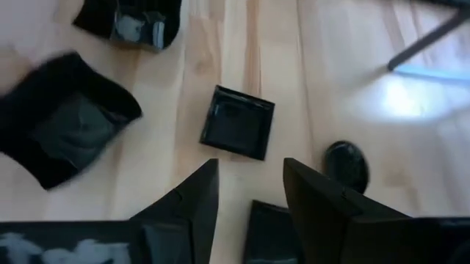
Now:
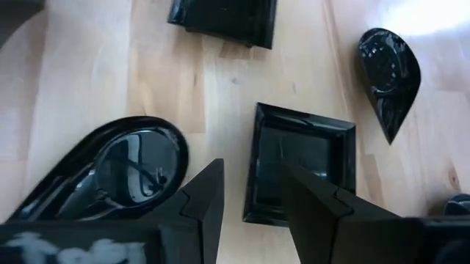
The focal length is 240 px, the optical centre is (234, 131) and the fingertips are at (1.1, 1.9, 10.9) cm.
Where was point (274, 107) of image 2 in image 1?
[265, 203]
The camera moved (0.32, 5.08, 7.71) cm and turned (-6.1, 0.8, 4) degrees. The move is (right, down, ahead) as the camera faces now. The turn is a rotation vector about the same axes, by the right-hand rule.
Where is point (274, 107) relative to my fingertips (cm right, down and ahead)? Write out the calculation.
Match in image 1: (265, 203)
Lens distortion: small
Without the rotation = (265, 203) rotated by (6.1, -0.8, -4) degrees = (265, 174)
Parallax in y = 174 − 107 = 67 px
Pixels from centre = 174 − 131 = 43 px
Depth = (focal length × move down − pixels from centre × move ahead) / parallax = (240 × 5.08 − 43 × 7.71) / 67 = (1219.2 − 331.53) / 67 = 887.67 / 67 = 13.2 cm
Right of the camera = (x − centre x) × depth / focal length = (274 − 234) × 13.2 / 240 = 2.2 cm
Down from the camera = (y − centre y) × depth / focal length = (107 − 131) × 13.2 / 240 = -1.3 cm
From the fingertips = (right, down, depth) − fingertips = (2.2, -1.3, 13.2) − (1.1, 1.9, 10.9) = (1.1, -3.2, 2.3) cm
Between the fingers? no
